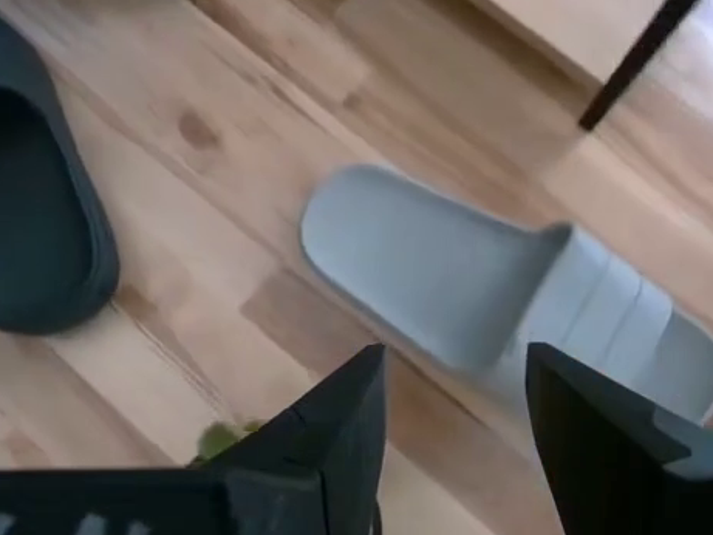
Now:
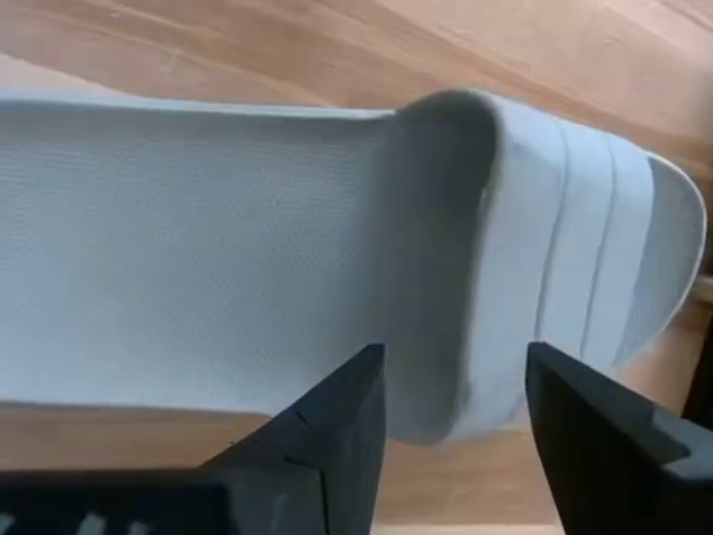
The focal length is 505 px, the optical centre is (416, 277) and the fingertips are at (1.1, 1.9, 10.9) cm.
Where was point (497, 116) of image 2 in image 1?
[572, 231]
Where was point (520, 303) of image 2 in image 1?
[552, 326]
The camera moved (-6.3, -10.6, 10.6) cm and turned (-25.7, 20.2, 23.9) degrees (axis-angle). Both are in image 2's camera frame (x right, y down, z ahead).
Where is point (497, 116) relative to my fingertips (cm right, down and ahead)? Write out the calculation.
Match in image 1: (572, 231)
Lens distortion: small
Without the rotation = (572, 231) rotated by (25.7, -20.2, -23.9) degrees = (314, -46)
Disparity in x = 314 - 497 = -183 px
Pixels from centre = 314 - 416 = -102 px
Depth = (focal length * move right - pixels from centre * move ahead) / disparity = (505 * (-6.3) - (-102) * 10.6) / (-183) = (-3181.5 - (-1081.2)) / (-183) = -2100.3 / (-183) = 11.5 cm
Right of the camera = (x - centre x) * depth / focal length = (497 - 416) * 11.5 / 505 = 1.8 cm
Down from the camera = (y - centre y) * depth / focal length = (116 - 277) * 11.5 / 505 = -3.7 cm
Offset = (right, down, depth) - fingertips = (1.8, -3.7, 11.5) - (1.1, 1.9, 10.9) = (0.7, -5.6, 0.6) cm
Would closing now pinch that exact spot? no
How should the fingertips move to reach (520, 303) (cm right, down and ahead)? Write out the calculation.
Match in image 1: (552, 326)
Lens distortion: small
Without the rotation = (552, 326) rotated by (25.7, -20.2, -23.9) degrees = (335, 73)
Disparity in y = 73 - 303 = -230 px
Pixels from centre = 73 - 277 = -204 px
Depth = (focal length * move down - pixels from centre * move ahead) / disparity = (505 * (-10.6) - (-204) * 10.6) / (-230) = (-5353 - (-2162.4)) / (-230) = -3190.6 / (-230) = 13.9 cm
Right of the camera = (x - centre x) * depth / focal length = (520 - 416) * 13.9 / 505 = 2.9 cm
Down from the camera = (y - centre y) * depth / focal length = (303 - 277) * 13.9 / 505 = 0.7 cm
Offset = (right, down, depth) - fingertips = (2.9, 0.7, 13.9) - (1.1, 1.9, 10.9) = (1.8, -1.2, 3.0) cm
Would closing now pinch that exact spot? no
